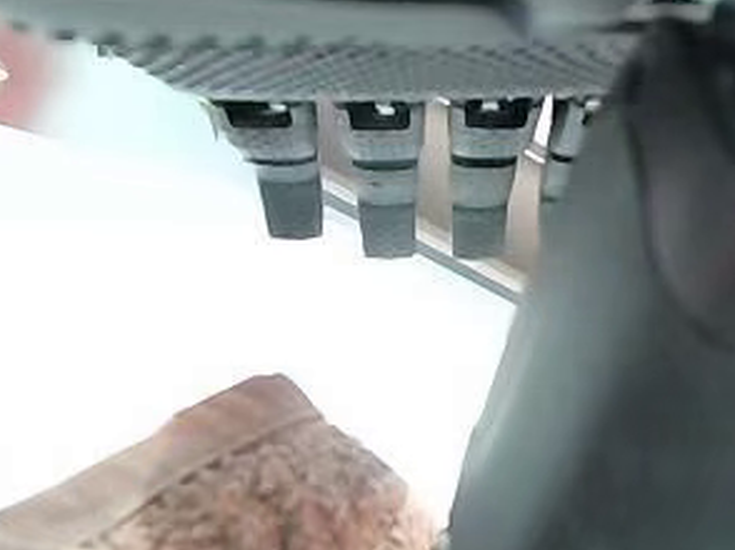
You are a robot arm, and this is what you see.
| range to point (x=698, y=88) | 5 cm |
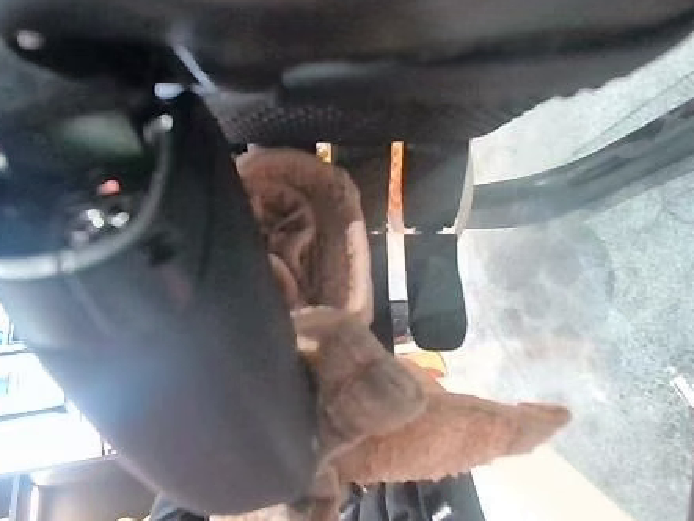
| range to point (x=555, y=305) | 87 cm |
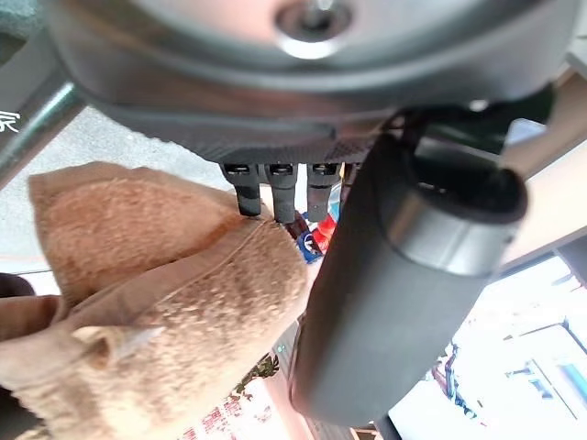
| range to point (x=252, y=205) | 14 cm |
